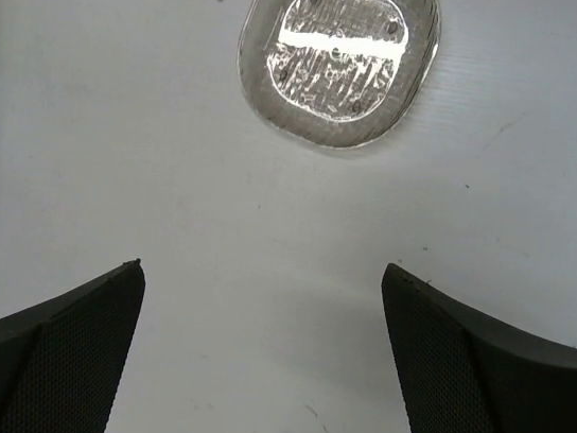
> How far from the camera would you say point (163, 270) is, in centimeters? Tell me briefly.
From where the picture was taken, point (163, 270) is about 40.0 cm away.
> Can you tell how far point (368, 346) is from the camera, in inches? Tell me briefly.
Measured from the camera, point (368, 346) is 13.9 in away.
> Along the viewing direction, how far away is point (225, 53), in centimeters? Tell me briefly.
The z-distance from the camera to point (225, 53) is 35.7 cm.
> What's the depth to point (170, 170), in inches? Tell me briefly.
The range from the camera to point (170, 170) is 15.2 in.
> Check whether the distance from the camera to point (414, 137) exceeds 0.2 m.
yep
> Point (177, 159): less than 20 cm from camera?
nope
